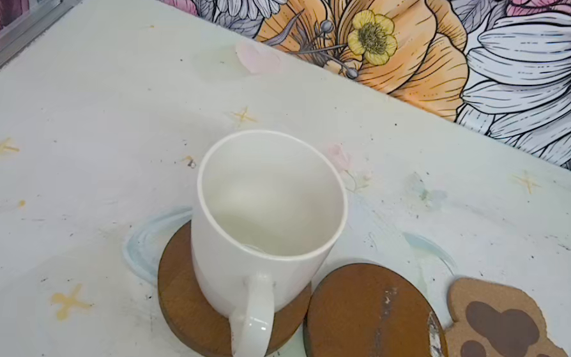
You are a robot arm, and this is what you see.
which farther the surface at <216, 354> vs the surface at <31, 95> ... The surface at <31, 95>
nearest pick (the surface at <444, 91>, the surface at <487, 13>) ... The surface at <487, 13>
lens-to-surface at <216, 105> distance ... 42.5 centimeters
